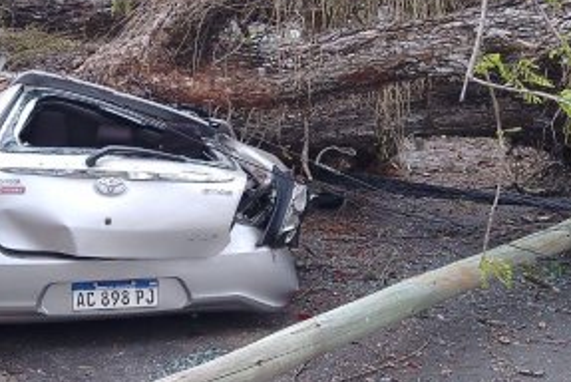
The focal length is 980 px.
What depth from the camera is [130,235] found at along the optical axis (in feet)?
16.3

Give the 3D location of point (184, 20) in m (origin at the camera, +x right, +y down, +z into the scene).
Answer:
(-0.72, -1.21, 6.91)

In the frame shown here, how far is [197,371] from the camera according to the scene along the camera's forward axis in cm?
415

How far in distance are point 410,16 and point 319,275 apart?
2063 mm

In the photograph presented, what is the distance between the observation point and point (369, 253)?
23.0 ft

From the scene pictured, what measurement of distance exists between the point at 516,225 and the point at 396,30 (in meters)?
1.87

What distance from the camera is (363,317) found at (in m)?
4.68

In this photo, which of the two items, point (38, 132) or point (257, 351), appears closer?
point (257, 351)

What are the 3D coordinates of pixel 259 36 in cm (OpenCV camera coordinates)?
(-19, -114, 721)

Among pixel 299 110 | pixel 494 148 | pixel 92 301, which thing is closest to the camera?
pixel 92 301

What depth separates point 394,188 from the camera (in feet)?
24.6

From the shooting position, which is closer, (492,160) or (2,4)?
(2,4)

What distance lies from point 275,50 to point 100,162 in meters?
2.28

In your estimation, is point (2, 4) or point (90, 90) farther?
point (2, 4)

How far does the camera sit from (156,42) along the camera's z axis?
6959mm

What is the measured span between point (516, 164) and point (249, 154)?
10.8ft

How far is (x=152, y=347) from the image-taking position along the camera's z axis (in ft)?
17.4

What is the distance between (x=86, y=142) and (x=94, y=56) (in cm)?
143

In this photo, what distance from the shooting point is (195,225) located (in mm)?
5086

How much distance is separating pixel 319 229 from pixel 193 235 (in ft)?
8.51

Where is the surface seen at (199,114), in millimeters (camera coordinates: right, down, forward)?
(-553, -494, 6303)

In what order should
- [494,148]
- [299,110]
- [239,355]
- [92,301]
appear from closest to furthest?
[239,355] → [92,301] → [299,110] → [494,148]

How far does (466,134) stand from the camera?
7.62m
